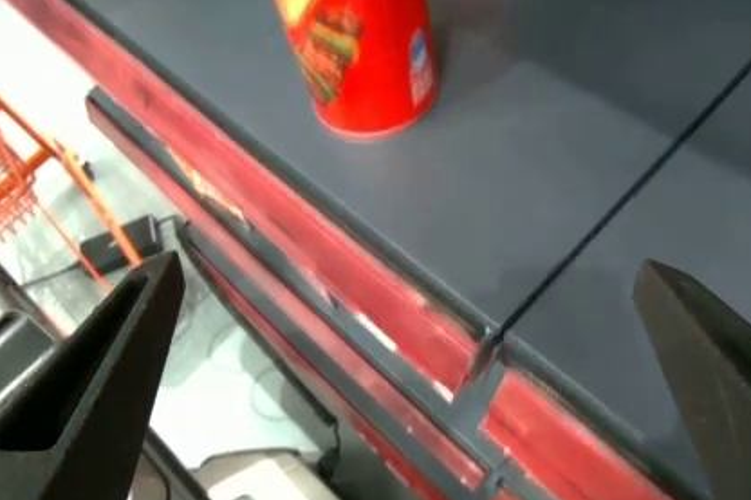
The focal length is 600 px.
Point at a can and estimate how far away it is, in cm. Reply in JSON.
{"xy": [351, 9], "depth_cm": 22.3}
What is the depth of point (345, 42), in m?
0.238
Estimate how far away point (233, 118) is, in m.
0.324
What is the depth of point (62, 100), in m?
1.844
